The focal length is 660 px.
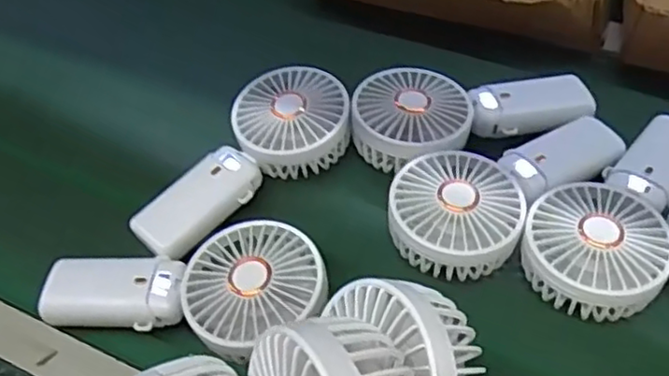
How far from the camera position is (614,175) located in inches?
18.01

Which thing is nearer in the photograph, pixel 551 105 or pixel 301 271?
pixel 301 271

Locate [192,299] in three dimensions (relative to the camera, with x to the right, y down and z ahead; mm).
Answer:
(-87, 68, 405)

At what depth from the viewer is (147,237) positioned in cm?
45.8

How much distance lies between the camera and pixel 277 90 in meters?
0.510

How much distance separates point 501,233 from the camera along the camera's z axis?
1.371 ft

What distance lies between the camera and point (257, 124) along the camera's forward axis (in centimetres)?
49.4

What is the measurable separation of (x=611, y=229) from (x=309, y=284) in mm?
189

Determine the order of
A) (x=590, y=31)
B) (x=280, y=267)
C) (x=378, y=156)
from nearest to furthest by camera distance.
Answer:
1. (x=280, y=267)
2. (x=378, y=156)
3. (x=590, y=31)

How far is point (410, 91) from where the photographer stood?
1.602 feet

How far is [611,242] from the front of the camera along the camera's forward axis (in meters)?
0.405

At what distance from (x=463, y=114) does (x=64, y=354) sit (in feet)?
1.037

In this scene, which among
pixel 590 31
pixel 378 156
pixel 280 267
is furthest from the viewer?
pixel 590 31

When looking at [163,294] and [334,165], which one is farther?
[334,165]

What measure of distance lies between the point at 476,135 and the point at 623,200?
11.8cm

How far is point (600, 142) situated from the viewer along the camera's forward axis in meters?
0.480

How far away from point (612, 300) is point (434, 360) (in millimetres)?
170

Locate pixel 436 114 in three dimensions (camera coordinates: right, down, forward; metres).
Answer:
(0.074, -0.053, 0.481)

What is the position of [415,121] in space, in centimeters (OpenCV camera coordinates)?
(5.8, -4.8, 47.8)

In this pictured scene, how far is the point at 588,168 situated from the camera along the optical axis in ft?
1.521

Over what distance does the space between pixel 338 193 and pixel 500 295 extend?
0.139 metres

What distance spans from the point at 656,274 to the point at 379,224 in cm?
17.6

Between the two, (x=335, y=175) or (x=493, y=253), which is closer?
(x=493, y=253)
